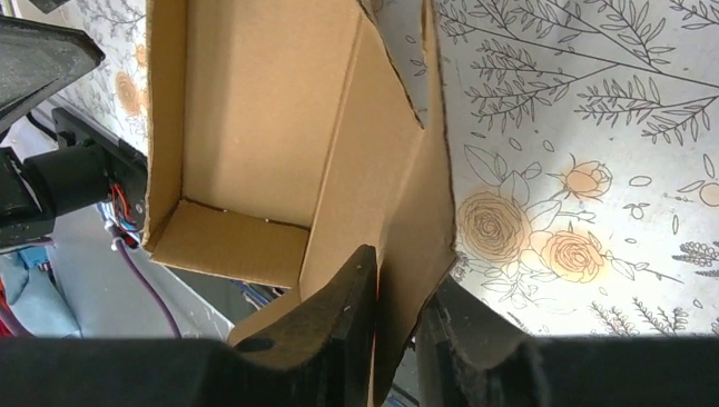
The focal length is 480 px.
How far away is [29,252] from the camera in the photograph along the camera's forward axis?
829mm

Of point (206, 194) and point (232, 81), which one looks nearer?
point (232, 81)

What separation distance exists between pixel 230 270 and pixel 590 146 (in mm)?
216

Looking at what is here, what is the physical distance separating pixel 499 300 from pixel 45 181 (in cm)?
43.0

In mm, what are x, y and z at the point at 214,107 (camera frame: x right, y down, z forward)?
(-83, -55, 282)

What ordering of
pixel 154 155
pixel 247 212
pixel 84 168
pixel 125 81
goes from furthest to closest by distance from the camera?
pixel 84 168
pixel 125 81
pixel 247 212
pixel 154 155

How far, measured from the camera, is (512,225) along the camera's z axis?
0.232 metres

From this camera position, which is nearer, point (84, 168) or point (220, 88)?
point (220, 88)

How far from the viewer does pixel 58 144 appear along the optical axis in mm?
562

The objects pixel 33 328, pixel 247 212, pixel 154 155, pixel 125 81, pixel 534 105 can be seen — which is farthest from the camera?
pixel 33 328

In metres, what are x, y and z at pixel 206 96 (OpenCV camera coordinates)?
(-0.086, -0.061, 0.278)

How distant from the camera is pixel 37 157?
1.570 ft

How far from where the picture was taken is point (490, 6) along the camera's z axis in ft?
0.655

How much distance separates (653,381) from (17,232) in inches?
20.87

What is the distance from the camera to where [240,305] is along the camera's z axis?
441 millimetres

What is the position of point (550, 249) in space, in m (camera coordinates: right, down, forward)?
(0.091, 0.022, 0.224)

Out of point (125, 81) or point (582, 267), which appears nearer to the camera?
point (582, 267)

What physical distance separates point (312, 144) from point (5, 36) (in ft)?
0.496

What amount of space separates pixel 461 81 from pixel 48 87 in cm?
17.1

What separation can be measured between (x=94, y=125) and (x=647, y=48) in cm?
52.0

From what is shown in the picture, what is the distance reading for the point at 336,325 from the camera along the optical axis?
8.4 cm

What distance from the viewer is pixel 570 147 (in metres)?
0.199

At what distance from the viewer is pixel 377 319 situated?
0.405 ft
